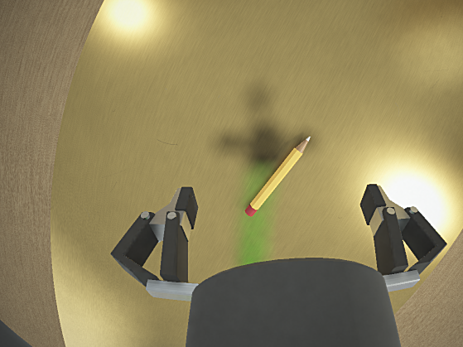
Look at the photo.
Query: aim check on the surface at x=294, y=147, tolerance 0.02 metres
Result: No
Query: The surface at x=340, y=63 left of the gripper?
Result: No
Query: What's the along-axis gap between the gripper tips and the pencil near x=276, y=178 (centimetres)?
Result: Still 8.6 centimetres.
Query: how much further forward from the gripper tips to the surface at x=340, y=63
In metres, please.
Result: About 0.142 metres, forward only.
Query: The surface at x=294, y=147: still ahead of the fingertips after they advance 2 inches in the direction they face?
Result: Yes
